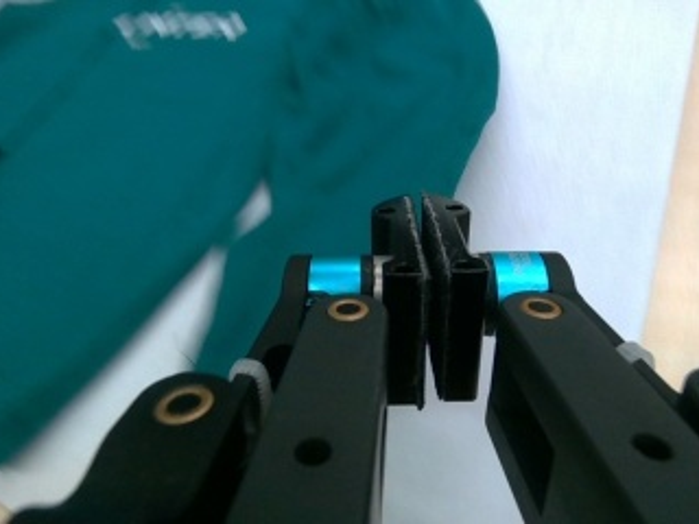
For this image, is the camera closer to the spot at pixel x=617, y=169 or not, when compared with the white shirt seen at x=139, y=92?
Not in view.
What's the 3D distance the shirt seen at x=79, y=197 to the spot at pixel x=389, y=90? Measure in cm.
16.4
